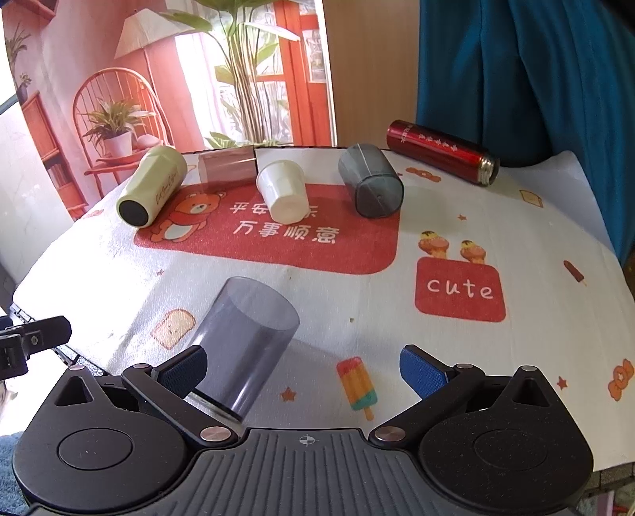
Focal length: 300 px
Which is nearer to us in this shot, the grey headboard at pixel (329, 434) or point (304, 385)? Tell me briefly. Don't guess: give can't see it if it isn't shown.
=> can't see it
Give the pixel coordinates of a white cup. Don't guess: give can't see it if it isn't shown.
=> (283, 190)
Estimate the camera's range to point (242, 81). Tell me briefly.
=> Estimated at 25.1 in.
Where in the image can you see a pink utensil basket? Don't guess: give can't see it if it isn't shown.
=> can't see it
